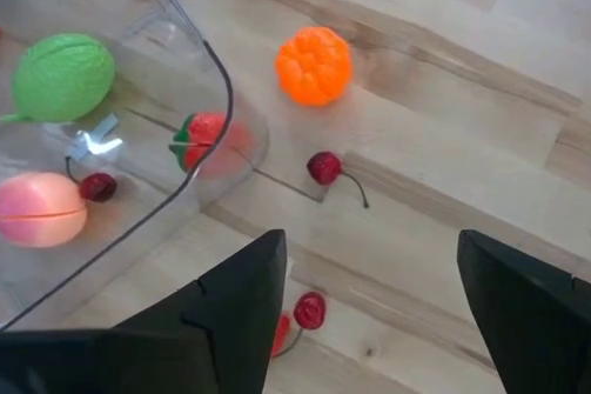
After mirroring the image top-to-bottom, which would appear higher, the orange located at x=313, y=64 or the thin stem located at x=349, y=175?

The thin stem

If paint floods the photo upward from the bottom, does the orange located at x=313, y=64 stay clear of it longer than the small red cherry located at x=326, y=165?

Yes

